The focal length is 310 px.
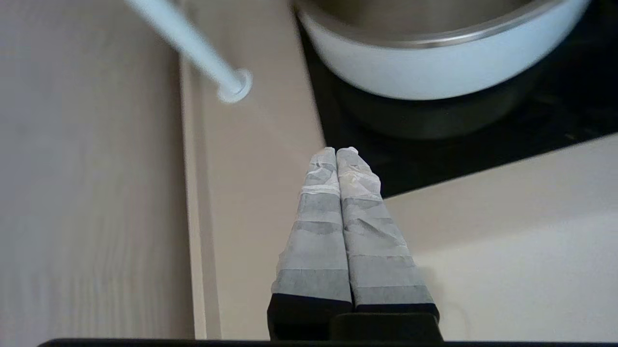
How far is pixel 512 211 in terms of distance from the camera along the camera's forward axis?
0.30 m

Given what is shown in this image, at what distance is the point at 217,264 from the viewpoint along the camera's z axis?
1.280ft

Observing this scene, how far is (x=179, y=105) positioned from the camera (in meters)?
0.50

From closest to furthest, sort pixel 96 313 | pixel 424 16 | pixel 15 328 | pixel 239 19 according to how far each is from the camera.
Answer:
pixel 15 328 → pixel 96 313 → pixel 424 16 → pixel 239 19

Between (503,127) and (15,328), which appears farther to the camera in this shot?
(503,127)

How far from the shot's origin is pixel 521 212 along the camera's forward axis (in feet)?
0.99

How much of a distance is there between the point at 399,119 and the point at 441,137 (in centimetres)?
5.2

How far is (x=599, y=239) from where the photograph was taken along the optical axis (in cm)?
27.7

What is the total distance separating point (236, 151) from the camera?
43.2 centimetres

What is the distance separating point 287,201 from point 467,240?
201 millimetres

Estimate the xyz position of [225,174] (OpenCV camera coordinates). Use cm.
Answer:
(-11.4, -0.6, 42.7)

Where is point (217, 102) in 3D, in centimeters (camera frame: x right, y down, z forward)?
(-13.8, -11.5, 47.1)

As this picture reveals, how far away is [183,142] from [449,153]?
381 mm

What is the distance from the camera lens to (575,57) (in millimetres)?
328

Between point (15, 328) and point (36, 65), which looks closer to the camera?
point (15, 328)

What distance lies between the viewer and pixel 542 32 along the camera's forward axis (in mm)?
270

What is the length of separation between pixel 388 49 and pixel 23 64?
348 millimetres
